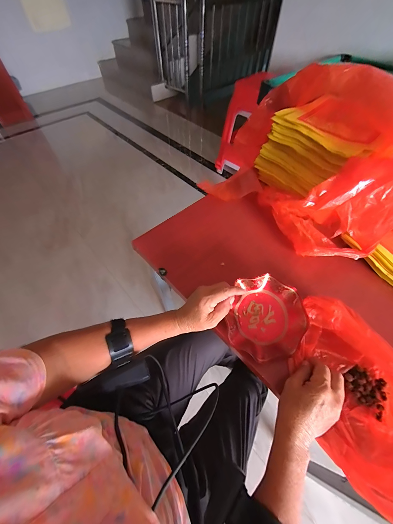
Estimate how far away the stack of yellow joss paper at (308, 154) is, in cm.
54.5
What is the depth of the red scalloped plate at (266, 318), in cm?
37.0
